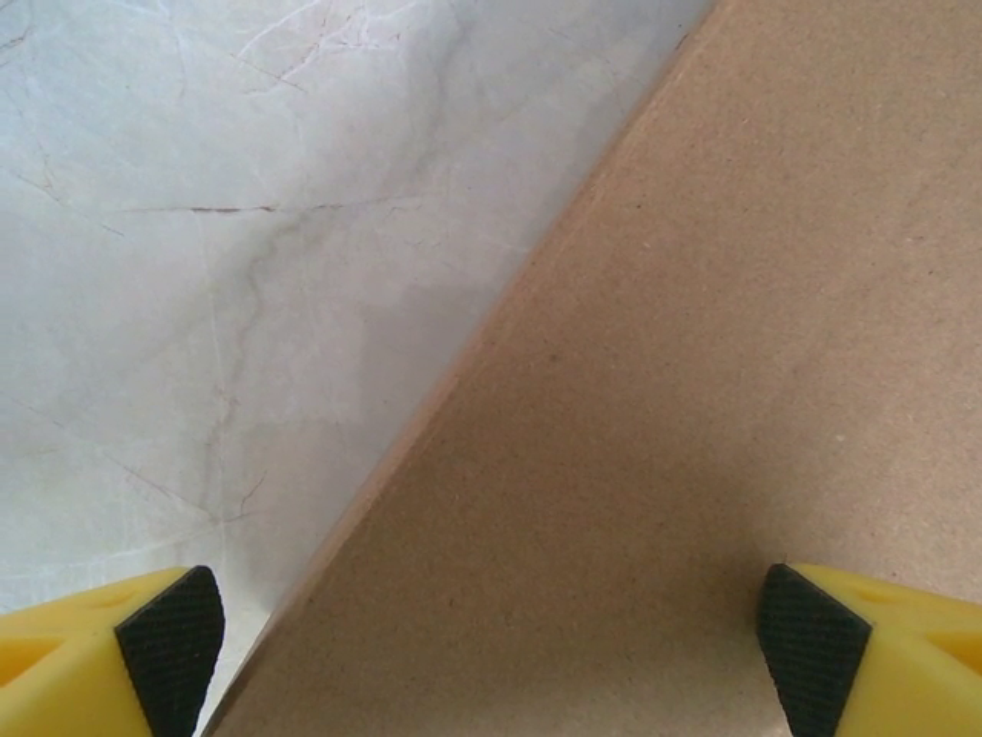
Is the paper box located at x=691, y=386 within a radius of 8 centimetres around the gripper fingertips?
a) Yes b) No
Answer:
a)
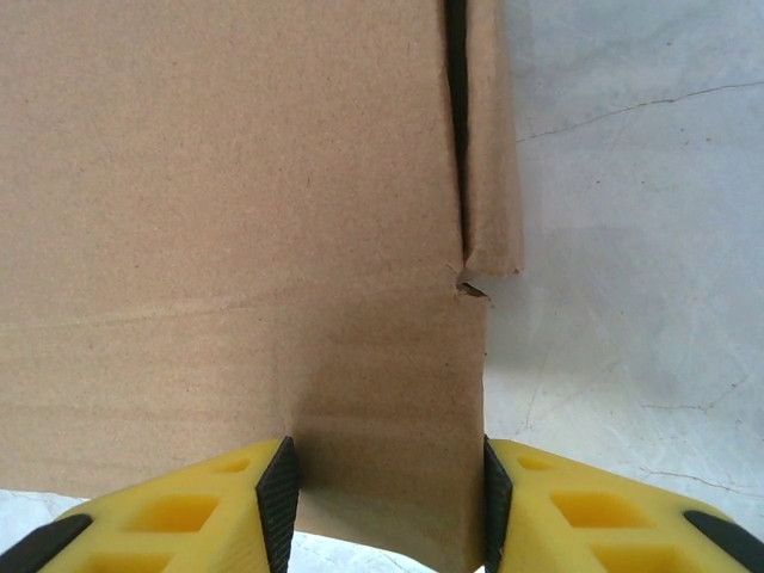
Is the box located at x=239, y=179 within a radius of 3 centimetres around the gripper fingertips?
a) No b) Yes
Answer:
a)
